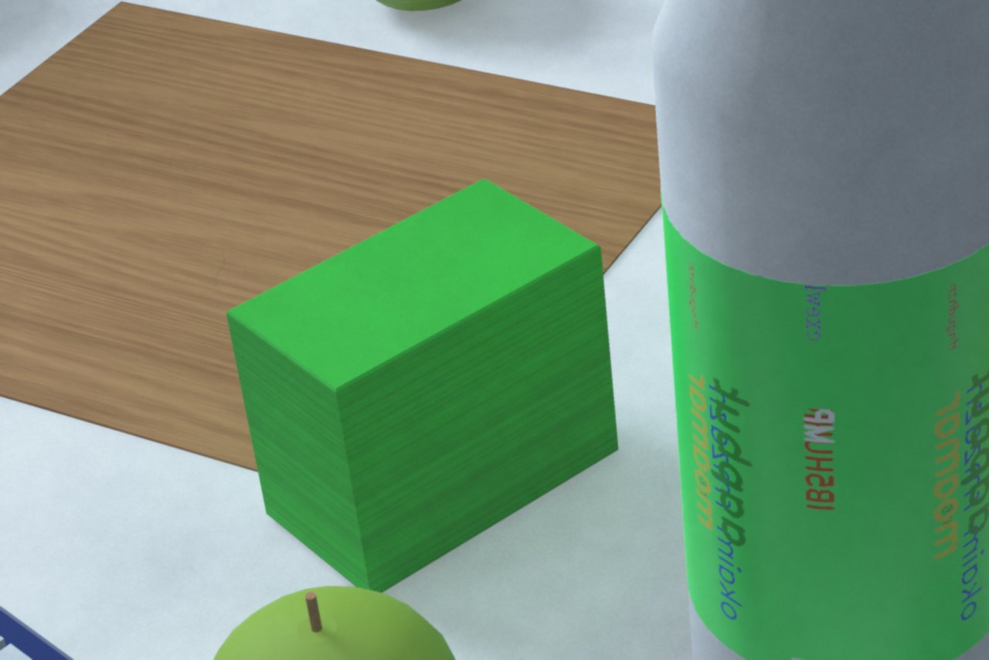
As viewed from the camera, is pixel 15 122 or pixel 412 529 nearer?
pixel 412 529

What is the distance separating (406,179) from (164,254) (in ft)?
0.279

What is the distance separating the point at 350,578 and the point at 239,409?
89 millimetres

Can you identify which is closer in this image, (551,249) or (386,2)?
(551,249)

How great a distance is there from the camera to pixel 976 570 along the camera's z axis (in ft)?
1.754

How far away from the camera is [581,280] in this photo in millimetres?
638

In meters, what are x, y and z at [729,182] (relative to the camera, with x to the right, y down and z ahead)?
(0.046, -0.029, 0.474)

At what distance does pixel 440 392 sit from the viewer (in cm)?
62.1

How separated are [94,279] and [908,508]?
13.59 inches

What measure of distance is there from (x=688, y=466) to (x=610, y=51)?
13.81 inches

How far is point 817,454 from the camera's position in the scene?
50.4 centimetres

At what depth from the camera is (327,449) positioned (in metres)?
0.617

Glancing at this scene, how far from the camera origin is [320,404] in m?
0.608

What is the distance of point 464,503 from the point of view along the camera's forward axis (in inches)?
25.42

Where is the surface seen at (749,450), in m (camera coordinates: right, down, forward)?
(0.054, 0.026, 0.512)

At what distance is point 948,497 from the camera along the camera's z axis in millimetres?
516

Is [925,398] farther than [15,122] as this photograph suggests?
No
